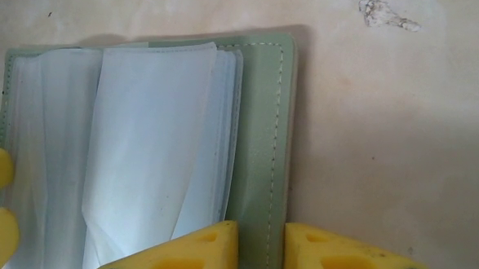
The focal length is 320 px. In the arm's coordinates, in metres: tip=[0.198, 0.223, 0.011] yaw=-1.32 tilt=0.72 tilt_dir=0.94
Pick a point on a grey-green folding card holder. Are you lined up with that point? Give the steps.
Grey-green folding card holder: at (259, 177)
Going straight down, the gripper lands at: (263, 236)
Gap right in the image ≈ 0.002 m
Gap up in the image ≈ 0.018 m
Image right, in the arm's axes = (cos(yaw), sin(yaw)) = (cos(-1.32), sin(-1.32)) = (0.248, -0.969)
Image up, in the arm's axes = (-sin(yaw), cos(yaw)) = (0.969, 0.248)
Move = gap right * image right + gap up * image up = 0.002 * (0.248, -0.969) + 0.018 * (0.969, 0.248) = (0.018, 0.003) m
New position = tip + move = (0.198, 0.223) + (0.018, 0.003) = (0.216, 0.226) m
Length of the move = sqrt(0.018^2 + 0.003^2) = 0.018 m
Lined up (within 0.02 m)? 0.018 < 0.02, so yes
